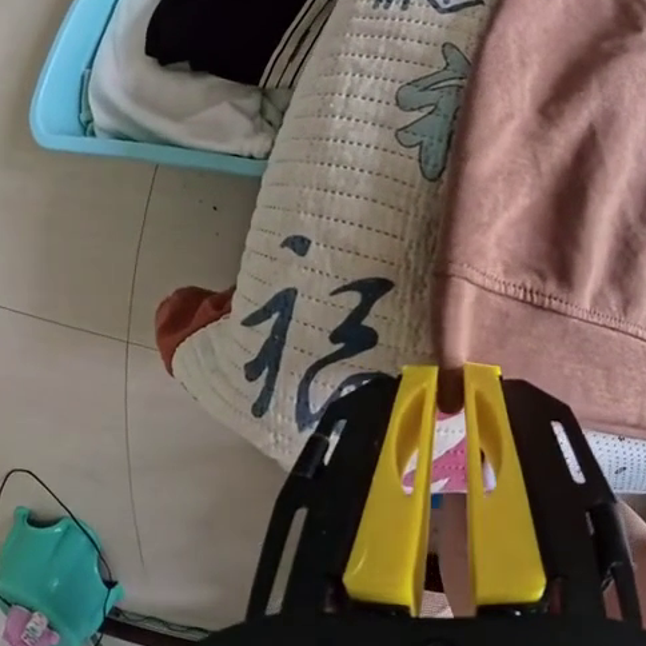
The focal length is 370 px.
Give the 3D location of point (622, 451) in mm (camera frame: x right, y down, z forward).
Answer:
(191, 84, 179)

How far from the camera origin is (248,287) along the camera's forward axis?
193 millimetres

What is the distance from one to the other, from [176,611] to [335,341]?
1014 mm

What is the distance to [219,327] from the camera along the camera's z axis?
0.233 metres

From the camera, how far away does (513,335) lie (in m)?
0.148

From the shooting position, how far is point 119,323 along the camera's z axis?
605 mm

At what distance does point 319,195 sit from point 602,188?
0.432 ft

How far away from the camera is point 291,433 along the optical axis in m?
0.183

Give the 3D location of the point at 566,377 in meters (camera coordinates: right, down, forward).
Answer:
(0.116, 0.025, 0.152)

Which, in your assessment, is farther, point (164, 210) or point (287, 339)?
point (164, 210)

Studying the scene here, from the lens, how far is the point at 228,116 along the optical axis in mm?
340

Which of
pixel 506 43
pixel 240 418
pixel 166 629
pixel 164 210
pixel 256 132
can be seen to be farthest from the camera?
pixel 166 629

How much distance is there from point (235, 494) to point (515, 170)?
709 mm

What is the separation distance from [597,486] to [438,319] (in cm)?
8.6

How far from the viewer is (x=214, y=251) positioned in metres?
0.575

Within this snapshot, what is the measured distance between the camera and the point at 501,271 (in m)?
0.143

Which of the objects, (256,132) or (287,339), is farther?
(256,132)

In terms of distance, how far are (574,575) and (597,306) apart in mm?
142

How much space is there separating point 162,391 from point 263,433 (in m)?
0.506

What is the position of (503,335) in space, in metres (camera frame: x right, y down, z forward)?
(0.077, 0.005, 0.148)

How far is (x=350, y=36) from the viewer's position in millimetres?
160

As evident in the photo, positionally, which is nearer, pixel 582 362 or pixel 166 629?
pixel 582 362

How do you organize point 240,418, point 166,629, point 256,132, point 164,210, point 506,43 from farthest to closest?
point 166,629, point 164,210, point 256,132, point 240,418, point 506,43
